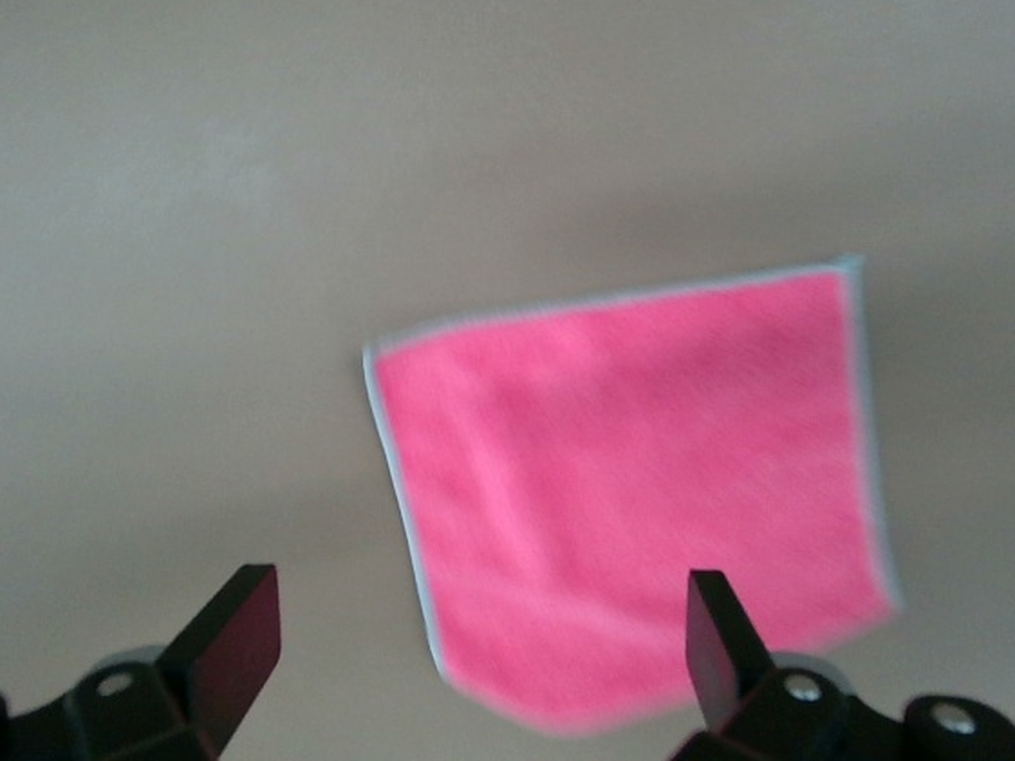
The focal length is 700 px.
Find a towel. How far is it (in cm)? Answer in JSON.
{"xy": [589, 449], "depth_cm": 34.8}
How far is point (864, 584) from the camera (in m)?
0.366
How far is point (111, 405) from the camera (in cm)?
34.0
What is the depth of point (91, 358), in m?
0.335
